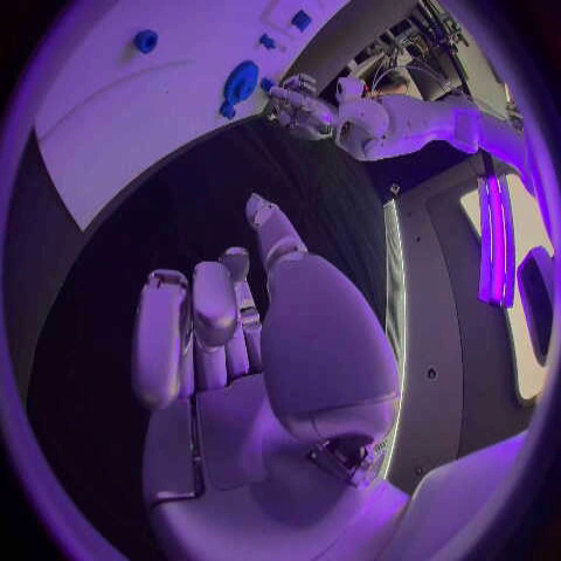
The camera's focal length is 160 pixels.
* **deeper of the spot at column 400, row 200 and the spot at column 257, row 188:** The spot at column 400, row 200
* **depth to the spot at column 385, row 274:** 5.6 feet
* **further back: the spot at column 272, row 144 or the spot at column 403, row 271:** The spot at column 403, row 271
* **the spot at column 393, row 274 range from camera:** 5.6 feet
